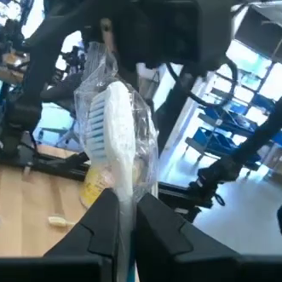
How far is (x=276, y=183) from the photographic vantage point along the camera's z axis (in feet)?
18.871

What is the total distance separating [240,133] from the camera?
17.413ft

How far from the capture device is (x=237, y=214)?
3.641m

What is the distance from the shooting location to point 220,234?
2895 millimetres

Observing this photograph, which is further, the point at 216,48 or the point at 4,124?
the point at 4,124

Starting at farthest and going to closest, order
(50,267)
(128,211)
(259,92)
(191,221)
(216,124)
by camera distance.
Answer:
1. (259,92)
2. (216,124)
3. (191,221)
4. (128,211)
5. (50,267)

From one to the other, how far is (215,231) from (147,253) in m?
3.048

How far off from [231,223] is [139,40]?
11.025 ft

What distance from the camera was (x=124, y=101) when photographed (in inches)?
4.08

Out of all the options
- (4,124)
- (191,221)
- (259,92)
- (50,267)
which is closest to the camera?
(50,267)

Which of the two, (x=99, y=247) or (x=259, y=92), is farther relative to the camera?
(x=259, y=92)

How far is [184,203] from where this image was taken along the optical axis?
85.7 centimetres

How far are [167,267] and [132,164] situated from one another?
41 millimetres

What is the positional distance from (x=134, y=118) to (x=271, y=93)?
6.009 metres

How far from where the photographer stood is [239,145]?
0.829 metres

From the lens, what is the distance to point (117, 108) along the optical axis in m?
0.101

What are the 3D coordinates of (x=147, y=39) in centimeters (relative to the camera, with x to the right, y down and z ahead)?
(0.5, -8.2, 22.7)

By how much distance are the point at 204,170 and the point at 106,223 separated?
2.767ft

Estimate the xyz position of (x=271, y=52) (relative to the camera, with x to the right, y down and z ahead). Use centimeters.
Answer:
(232.5, -160.4, 540.8)

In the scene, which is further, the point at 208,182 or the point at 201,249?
the point at 208,182

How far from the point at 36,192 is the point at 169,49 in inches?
17.71

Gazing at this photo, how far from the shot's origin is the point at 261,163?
5.856 metres

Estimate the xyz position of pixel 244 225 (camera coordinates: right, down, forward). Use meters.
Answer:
(1.176, 0.980, 3.375)
